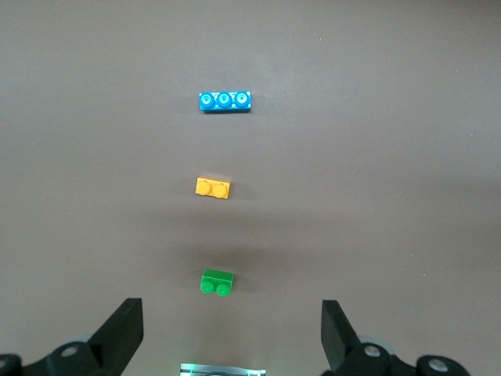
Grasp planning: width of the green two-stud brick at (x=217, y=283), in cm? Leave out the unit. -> 6.2
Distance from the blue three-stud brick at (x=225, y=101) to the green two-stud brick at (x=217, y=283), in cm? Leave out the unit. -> 35.5
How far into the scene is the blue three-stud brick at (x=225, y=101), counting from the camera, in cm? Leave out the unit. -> 54.7
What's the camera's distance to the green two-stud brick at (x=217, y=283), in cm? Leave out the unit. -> 61.3
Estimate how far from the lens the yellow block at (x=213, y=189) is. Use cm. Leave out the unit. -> 57.6
